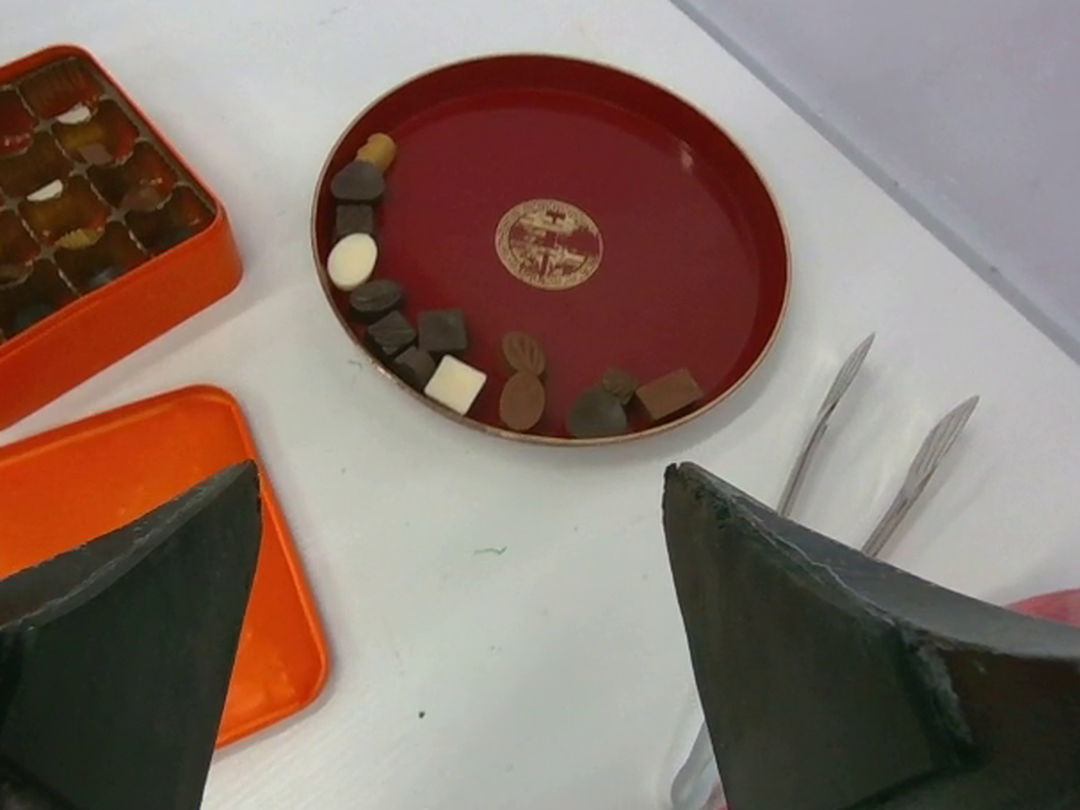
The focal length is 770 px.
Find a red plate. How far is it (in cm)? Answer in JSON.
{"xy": [557, 155], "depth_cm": 53.7}
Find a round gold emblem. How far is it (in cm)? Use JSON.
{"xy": [547, 237], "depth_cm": 50.4}
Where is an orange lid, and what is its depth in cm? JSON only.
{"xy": [29, 499], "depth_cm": 40.4}
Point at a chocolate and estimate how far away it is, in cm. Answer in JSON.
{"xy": [673, 392], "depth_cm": 44.3}
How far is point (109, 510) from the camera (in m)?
0.406
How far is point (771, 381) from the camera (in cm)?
47.3
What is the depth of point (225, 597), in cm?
12.5
